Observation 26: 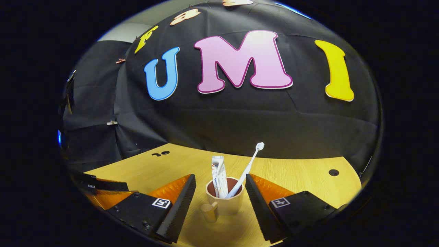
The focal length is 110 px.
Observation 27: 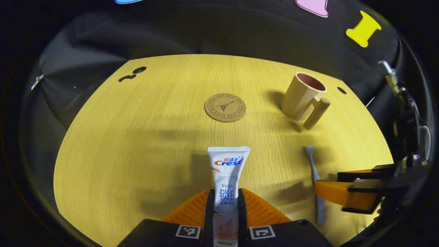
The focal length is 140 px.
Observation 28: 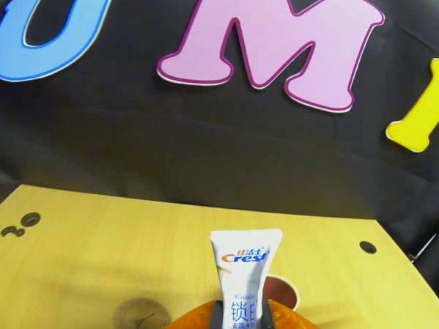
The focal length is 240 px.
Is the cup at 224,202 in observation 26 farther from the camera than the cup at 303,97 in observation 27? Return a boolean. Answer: False
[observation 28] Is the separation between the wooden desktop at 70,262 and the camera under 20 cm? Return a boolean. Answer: False
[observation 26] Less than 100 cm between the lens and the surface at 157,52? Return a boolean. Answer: True
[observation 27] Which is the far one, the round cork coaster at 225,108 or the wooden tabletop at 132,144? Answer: The round cork coaster.
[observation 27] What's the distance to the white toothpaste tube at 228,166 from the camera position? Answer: 13.5 cm.
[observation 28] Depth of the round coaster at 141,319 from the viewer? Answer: 26.0 cm.
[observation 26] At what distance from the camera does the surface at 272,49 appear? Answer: 26.2 cm.
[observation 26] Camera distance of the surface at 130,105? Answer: 67.7 cm.
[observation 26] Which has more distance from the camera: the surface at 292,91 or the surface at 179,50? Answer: The surface at 179,50.
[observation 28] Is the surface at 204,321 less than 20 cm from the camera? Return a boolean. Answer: True
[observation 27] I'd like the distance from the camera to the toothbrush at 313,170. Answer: 20.2 cm.
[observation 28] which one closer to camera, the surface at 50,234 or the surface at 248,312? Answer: The surface at 248,312.
